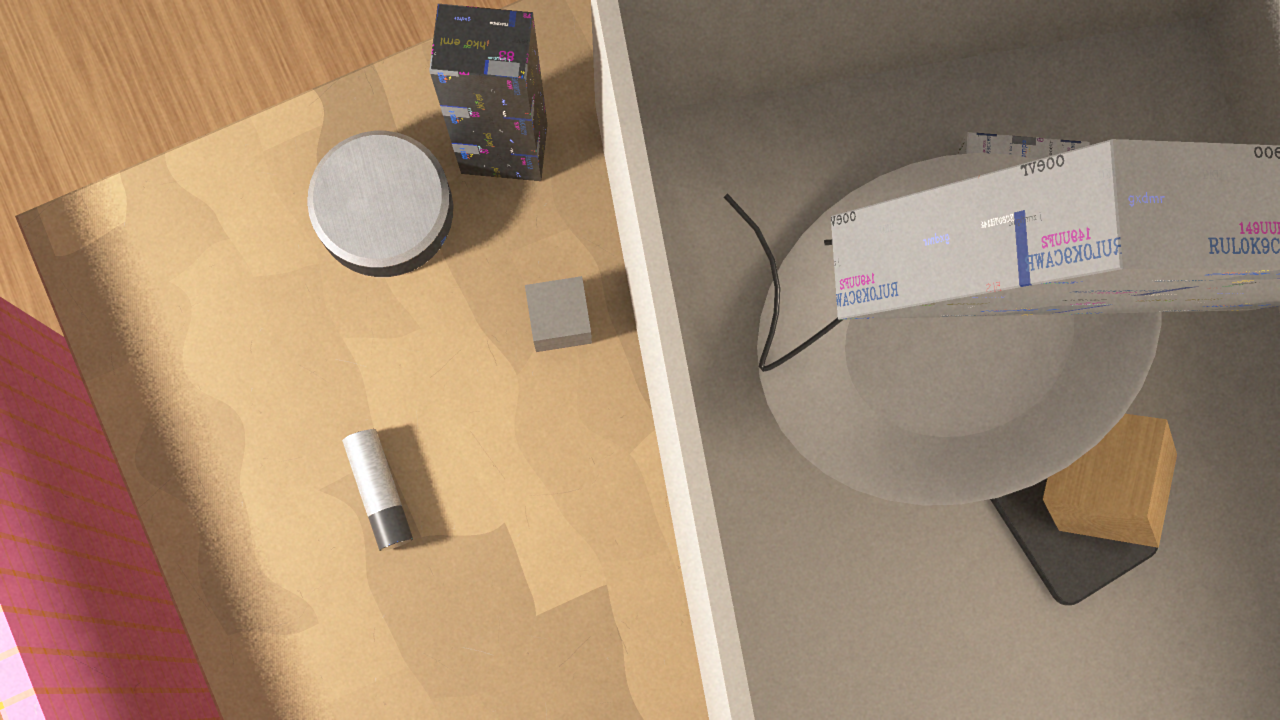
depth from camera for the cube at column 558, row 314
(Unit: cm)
102.9 cm
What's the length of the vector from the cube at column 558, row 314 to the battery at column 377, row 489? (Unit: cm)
14.8 cm
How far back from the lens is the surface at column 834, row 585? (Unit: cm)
103.2 cm
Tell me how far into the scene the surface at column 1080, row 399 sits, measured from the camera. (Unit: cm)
95.5 cm
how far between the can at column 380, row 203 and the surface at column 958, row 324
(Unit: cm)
34.9 cm
